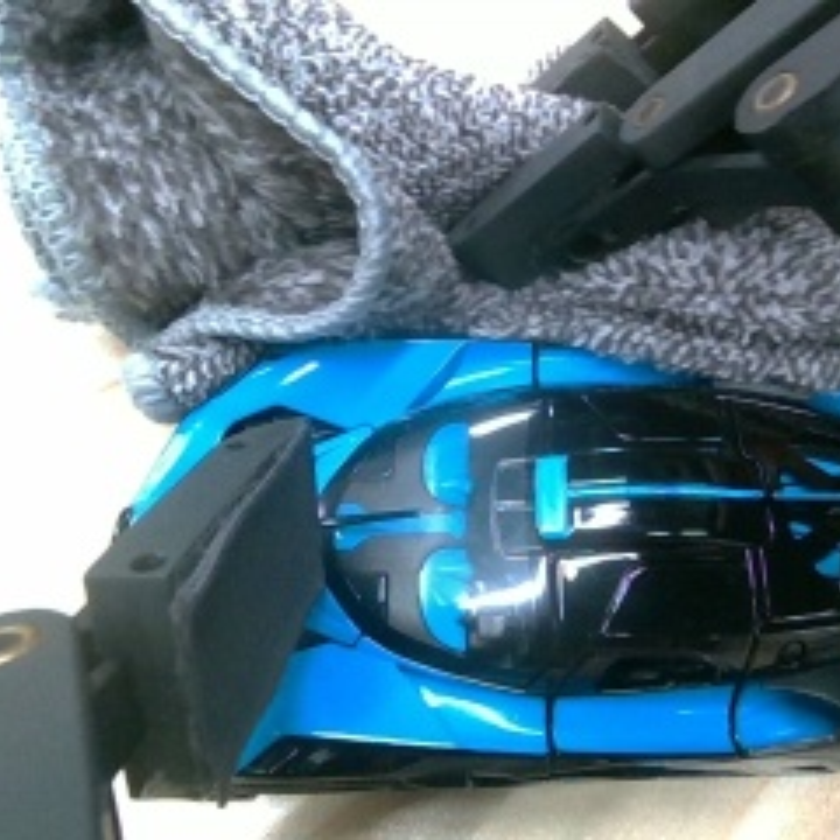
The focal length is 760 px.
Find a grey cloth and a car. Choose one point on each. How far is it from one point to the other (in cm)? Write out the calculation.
Grey cloth: pixel (250, 162), depth ~ 11.3 cm
Car: pixel (586, 621), depth ~ 8.7 cm
Gap in the image plane ~ 7.8 cm
Depth gap = 11.3 - 8.7 = 2.6 cm
Straight-line distance = sqrt(gap in the image plane**2 + depth gap**2) = sqrt(7.8**2 + 2.6**2) = 8.2 cm
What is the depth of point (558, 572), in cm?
8.8
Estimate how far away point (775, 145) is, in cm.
7.9
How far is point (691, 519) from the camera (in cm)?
8.9
